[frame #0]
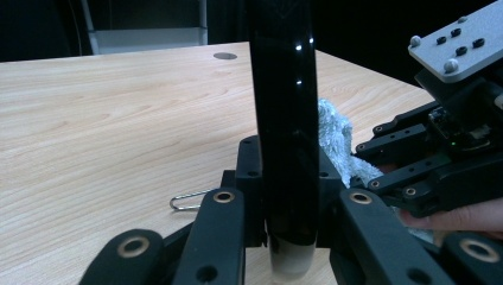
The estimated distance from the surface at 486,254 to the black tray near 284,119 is 5.2 cm.
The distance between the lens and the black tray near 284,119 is 6.2 cm.
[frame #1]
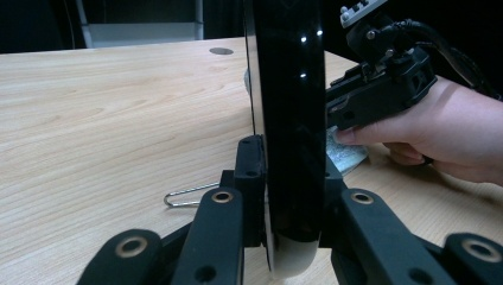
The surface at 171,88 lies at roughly 36.3 cm from the camera.
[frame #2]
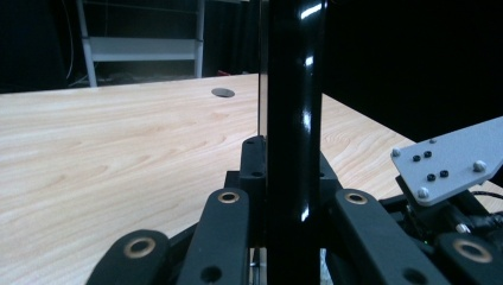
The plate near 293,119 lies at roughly 6.4 cm from the camera.
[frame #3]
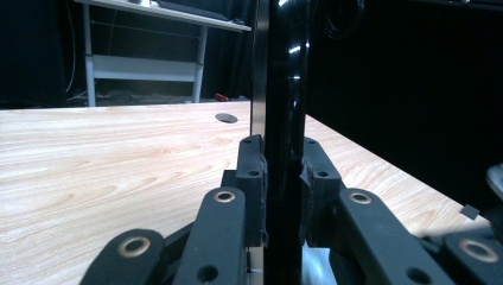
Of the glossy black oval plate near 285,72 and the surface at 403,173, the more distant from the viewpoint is the surface at 403,173.
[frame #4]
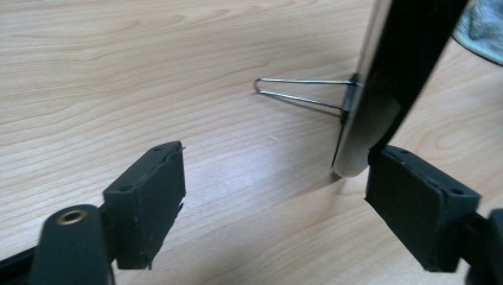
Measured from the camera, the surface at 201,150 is 16.8 cm away.
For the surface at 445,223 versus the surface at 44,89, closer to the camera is the surface at 445,223.
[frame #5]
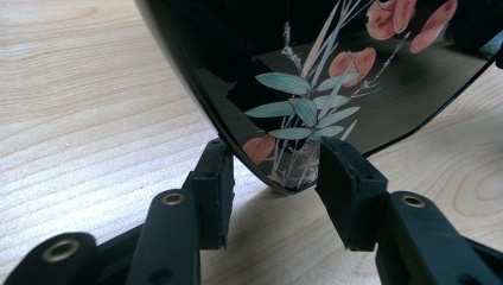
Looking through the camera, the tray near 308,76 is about 8.1 cm away.
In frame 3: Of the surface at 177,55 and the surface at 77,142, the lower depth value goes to the surface at 77,142.
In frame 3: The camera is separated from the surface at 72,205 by 27.0 cm.
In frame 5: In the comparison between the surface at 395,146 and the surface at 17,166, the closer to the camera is the surface at 17,166.
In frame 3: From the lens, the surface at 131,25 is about 158.7 cm away.
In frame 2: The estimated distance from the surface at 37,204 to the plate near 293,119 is 29.0 cm.
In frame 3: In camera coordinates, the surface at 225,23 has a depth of 168.0 cm.
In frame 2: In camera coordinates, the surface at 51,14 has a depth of 123.4 cm.
